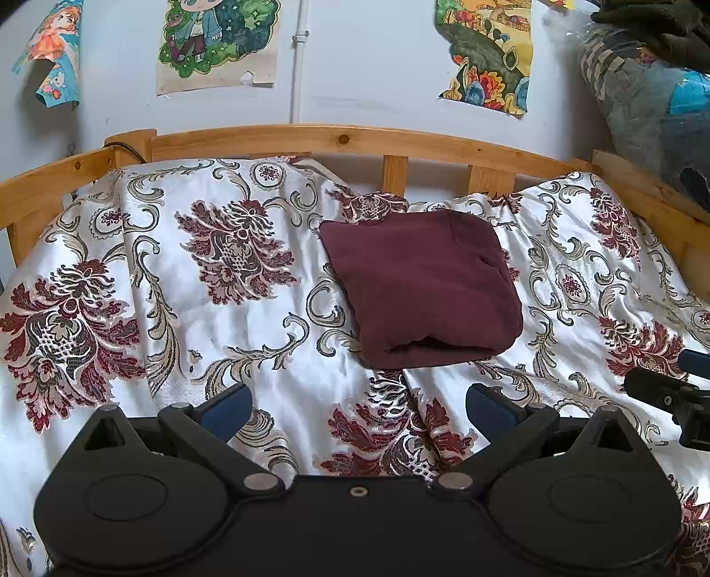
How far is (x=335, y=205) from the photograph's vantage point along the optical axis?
1.809 feet

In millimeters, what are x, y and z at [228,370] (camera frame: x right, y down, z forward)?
(-111, 54, 265)

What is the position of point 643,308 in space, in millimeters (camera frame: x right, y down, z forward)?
(439, 3, 378)

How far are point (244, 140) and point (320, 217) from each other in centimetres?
21.8

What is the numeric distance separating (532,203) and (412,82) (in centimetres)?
35.3

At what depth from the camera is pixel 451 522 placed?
4.8 centimetres

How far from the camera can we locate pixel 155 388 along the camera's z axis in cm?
20.5

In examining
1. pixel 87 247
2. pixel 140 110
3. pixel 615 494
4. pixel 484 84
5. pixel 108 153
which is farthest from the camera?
pixel 484 84

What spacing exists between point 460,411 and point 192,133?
62.2 centimetres

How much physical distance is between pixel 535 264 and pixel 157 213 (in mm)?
532

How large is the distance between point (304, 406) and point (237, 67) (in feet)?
2.093

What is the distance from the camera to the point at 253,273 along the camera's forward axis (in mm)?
380

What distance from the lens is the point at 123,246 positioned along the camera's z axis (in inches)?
11.31

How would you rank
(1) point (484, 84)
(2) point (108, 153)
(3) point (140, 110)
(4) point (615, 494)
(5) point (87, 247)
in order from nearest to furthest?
(4) point (615, 494)
(5) point (87, 247)
(2) point (108, 153)
(3) point (140, 110)
(1) point (484, 84)

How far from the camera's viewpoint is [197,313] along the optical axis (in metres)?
0.289

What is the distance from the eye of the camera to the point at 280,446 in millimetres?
216

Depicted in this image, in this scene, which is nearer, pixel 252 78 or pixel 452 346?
pixel 452 346

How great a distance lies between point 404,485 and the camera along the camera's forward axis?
2.35 inches

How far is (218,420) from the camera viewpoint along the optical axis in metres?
0.108

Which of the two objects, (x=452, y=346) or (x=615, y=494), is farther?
(x=452, y=346)

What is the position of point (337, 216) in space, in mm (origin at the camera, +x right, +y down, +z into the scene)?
(-36, -150, 544)

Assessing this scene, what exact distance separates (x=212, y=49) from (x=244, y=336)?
0.592 meters

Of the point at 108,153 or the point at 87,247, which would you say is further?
the point at 108,153
